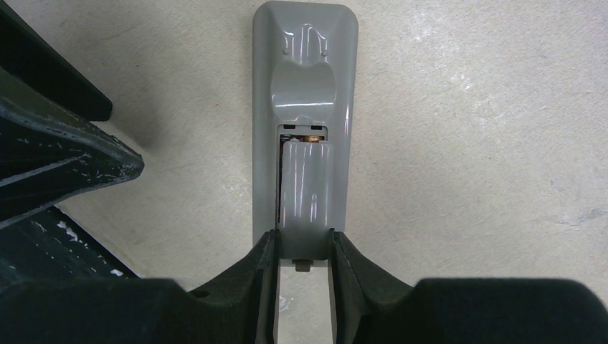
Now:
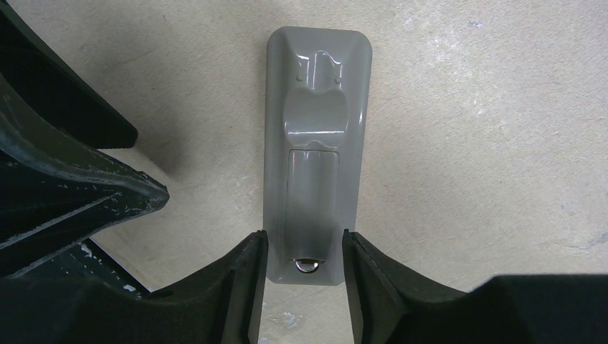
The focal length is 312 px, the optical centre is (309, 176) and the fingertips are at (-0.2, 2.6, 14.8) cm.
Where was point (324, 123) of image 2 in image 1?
[312, 96]
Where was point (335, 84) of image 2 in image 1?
[321, 58]
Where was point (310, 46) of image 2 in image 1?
[296, 19]
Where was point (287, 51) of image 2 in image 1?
[273, 24]
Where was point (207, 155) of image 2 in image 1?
[193, 134]
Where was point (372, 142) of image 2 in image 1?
[360, 118]
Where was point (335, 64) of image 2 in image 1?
[321, 38]
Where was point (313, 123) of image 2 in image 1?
[301, 96]
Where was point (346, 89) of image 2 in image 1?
[333, 63]
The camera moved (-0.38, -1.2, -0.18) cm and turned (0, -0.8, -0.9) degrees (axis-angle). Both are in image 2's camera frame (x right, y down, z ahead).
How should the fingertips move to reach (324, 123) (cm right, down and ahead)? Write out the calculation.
Same point in image 1: (312, 96)
Lens distortion: small
Without the rotation = (312, 96) rotated by (0, 0.8, 0.9) degrees = (318, 96)
Disparity in y = 96 - 123 = -27 px
Pixels from centre = 96 - 176 = -80 px
Depth = (focal length * move down - pixels from centre * move ahead) / disparity = (312 * (-1.2) - (-80) * (-0.18)) / (-27) = (-374.4 - 14.4) / (-27) = -388.8 / (-27) = 14.4 cm
Right of the camera = (x - centre x) * depth / focal length = (324 - 309) * 14.4 / 312 = 0.7 cm
Down from the camera = (y - centre y) * depth / focal length = (123 - 176) * 14.4 / 312 = -2.4 cm
Offset = (right, down, depth) - fingertips = (0.7, -2.4, 14.4) - (-0.2, 2.6, 14.8) = (0.9, -5.0, -0.4) cm
Between the fingers? no
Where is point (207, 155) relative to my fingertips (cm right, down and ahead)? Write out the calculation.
Same point in image 1: (193, 134)
Lens distortion: small
Without the rotation = (193, 134) rotated by (0, 0.8, 0.9) degrees = (199, 132)
Disparity in y = 132 - 155 = -23 px
Pixels from centre = 132 - 176 = -44 px
Depth = (focal length * move down - pixels from centre * move ahead) / disparity = (312 * (-1.2) - (-44) * (-0.18)) / (-23) = (-374.4 - 7.92) / (-23) = -382.32 / (-23) = 16.6 cm
Right of the camera = (x - centre x) * depth / focal length = (207 - 309) * 16.6 / 312 = -5.4 cm
Down from the camera = (y - centre y) * depth / focal length = (155 - 176) * 16.6 / 312 = -1.1 cm
Offset = (right, down, depth) - fingertips = (-5.4, -1.1, 16.6) - (-0.2, 2.6, 14.8) = (-5.2, -3.7, 1.8) cm
Between the fingers? no
